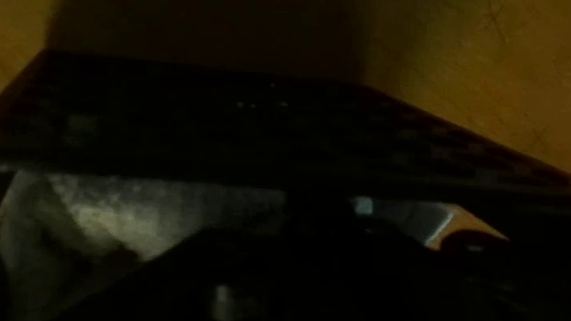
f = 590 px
how far away is the spot at pixel column 548, row 11 from the camera in this shot
Use centimeters.
Answer: 27.0 centimeters
How far off is the spot at pixel column 548, row 11 from the spot at pixel column 565, row 94 (centimeters)?
Answer: 4.0 centimeters
Give the depth of the spot at pixel column 438, row 96 relative to the camera. Use centimeters.
Answer: 26.9 centimeters
How long would a straight line from the spot at pixel column 423, row 70 to the spot at pixel column 509, row 22 be (centimeters)?
Answer: 4.2 centimeters
